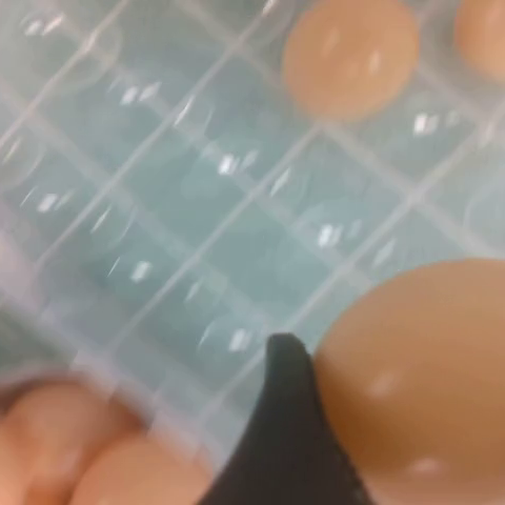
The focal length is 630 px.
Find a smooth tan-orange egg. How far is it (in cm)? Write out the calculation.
Pixel: (136, 472)
Endpoints: (89, 470), (202, 470)
Size in pixels = 202 − 89 = 113 px
Actual size ≈ 3.7 cm
Distance = focal length × actual size / size in pixels = 630 × 3.7 / 113 = 20.6 cm
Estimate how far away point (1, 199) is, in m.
0.270
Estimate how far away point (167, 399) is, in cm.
25.9
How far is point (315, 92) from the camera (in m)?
0.222
